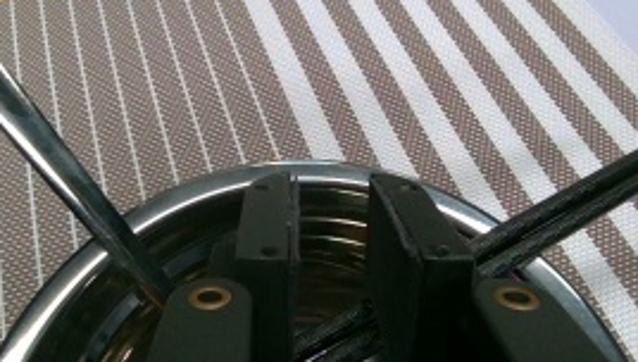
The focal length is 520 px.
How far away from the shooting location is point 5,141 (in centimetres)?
19.0

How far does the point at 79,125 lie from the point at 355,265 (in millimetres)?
127

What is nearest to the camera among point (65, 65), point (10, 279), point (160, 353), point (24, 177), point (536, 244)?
point (160, 353)

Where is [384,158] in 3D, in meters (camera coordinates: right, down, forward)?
(0.024, -0.008, 0.197)

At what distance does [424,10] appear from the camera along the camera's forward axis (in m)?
0.240

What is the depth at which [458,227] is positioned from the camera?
0.108 meters

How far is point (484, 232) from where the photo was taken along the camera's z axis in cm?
10.3

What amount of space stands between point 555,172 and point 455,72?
0.057 metres

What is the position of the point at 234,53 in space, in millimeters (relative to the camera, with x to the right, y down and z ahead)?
(-37, -54, 220)

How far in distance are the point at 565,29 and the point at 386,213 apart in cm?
18.9

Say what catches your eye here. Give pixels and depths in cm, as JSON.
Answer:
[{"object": "steel bowl", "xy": [174, 215], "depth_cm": 10.7}, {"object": "black chopsticks", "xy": [603, 182], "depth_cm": 10.6}, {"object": "spoon", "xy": [8, 105], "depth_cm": 10.7}]

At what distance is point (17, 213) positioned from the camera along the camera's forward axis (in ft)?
0.576

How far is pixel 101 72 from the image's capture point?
8.30 inches

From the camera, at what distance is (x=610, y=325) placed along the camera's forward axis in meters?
0.169

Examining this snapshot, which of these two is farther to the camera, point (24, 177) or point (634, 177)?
point (24, 177)

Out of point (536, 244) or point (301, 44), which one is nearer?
point (536, 244)

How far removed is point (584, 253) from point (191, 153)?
0.470 feet

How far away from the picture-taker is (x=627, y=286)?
6.92 inches
